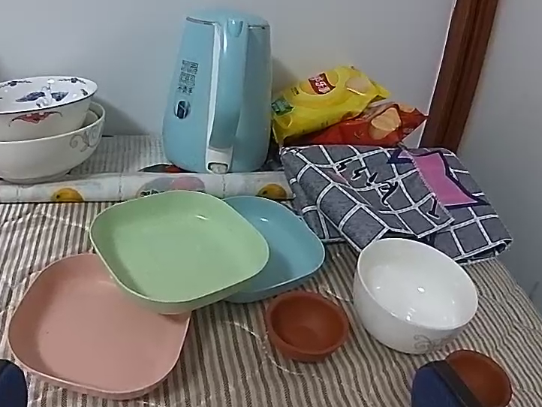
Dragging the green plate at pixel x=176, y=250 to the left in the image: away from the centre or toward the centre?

away from the centre

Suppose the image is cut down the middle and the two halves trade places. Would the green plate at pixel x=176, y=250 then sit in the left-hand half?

no

